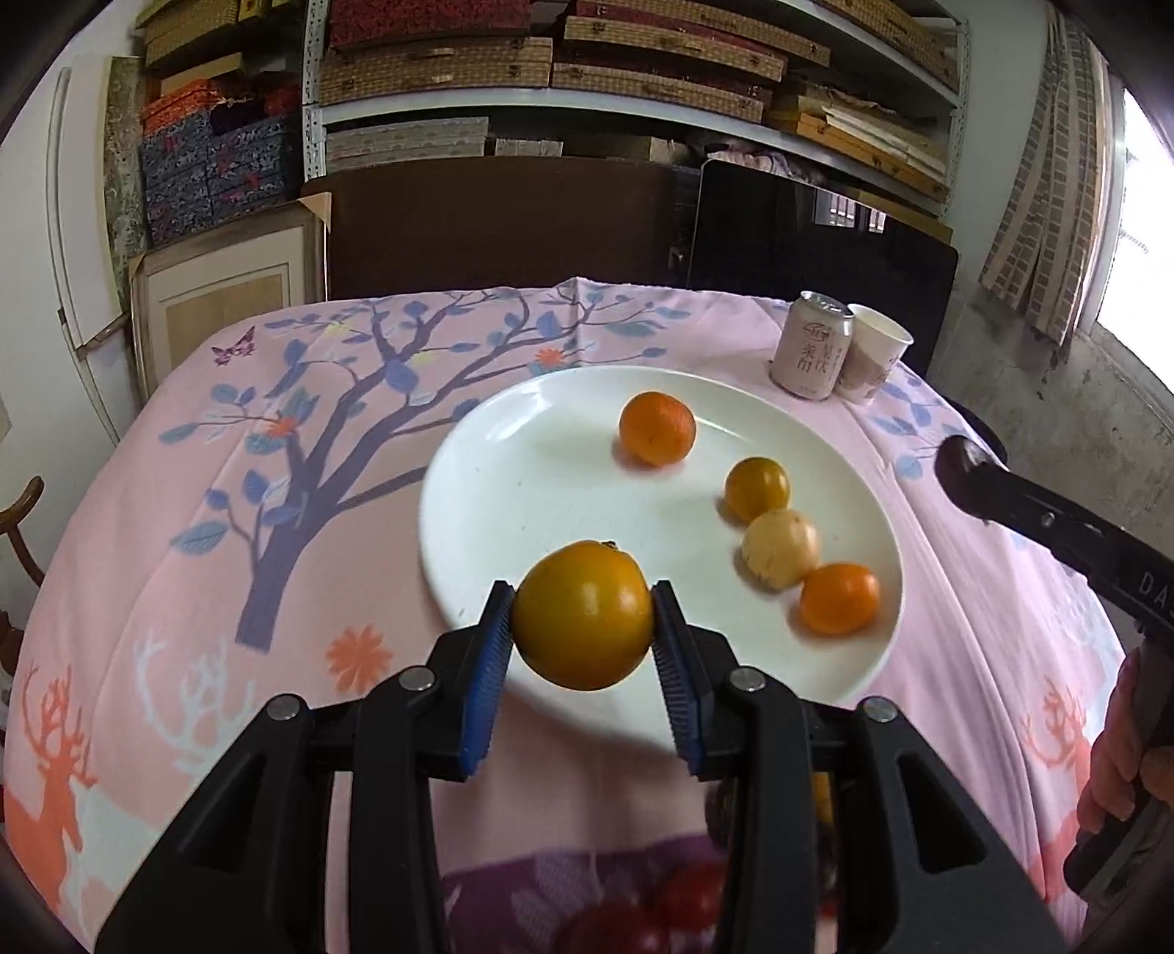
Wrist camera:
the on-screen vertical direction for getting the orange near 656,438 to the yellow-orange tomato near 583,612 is down
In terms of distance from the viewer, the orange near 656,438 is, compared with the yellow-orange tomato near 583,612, farther.
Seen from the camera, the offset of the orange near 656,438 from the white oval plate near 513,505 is 0.079 m to the right, 0.038 m up and 0.014 m forward.
